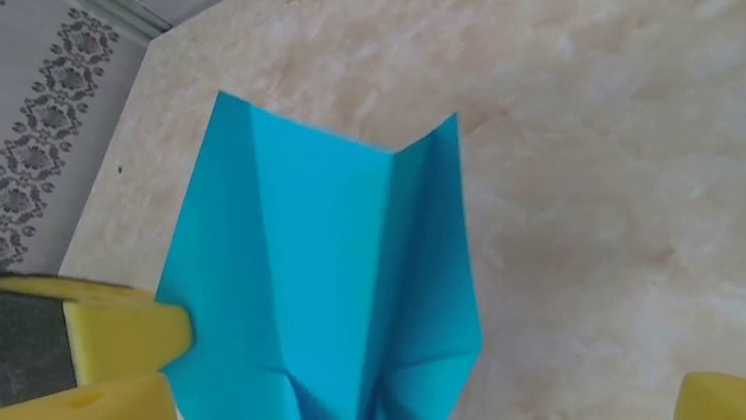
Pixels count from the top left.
Q: What lateral offset separates the paper at <318, 270> from the gripper's fingertips? I need it in cm. Use a full sentence.
A: The lateral offset of the paper at <318, 270> from the gripper fingertips is 3.4 centimetres left.
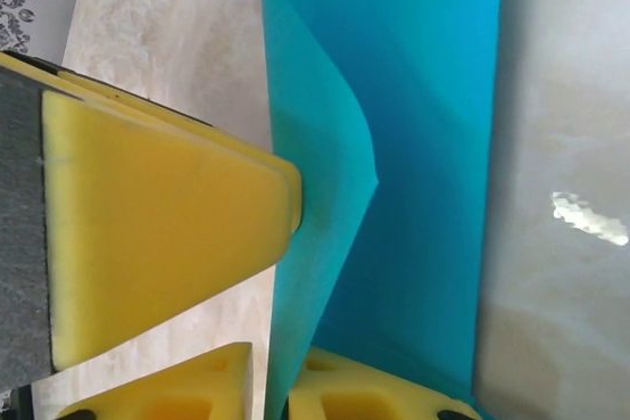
Q: What lateral offset separates the turquoise paper at <381, 29> from the gripper's fingertips? I need it in cm. Use a full sentence.
A: The lateral offset of the turquoise paper at <381, 29> from the gripper fingertips is 2.6 centimetres right.
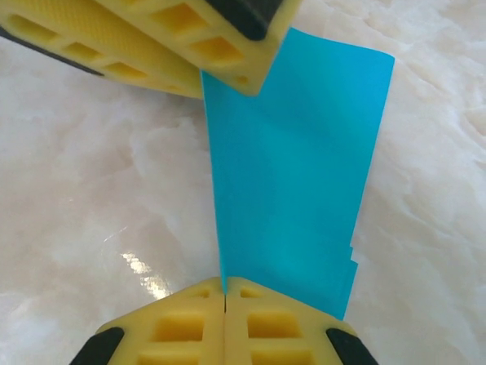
Q: What lateral offset separates the turquoise paper at <293, 146> from the gripper's fingertips? I need it in cm. Use a full sentence.
A: The lateral offset of the turquoise paper at <293, 146> from the gripper fingertips is 2.8 centimetres right.
